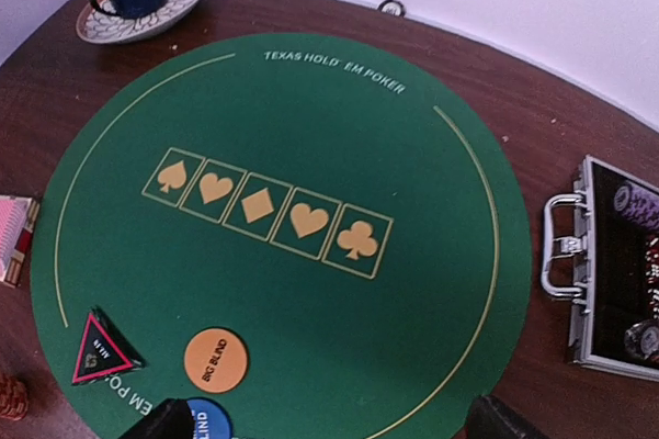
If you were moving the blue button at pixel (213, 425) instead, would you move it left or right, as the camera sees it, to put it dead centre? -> right
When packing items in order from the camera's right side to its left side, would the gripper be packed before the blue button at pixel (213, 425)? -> yes
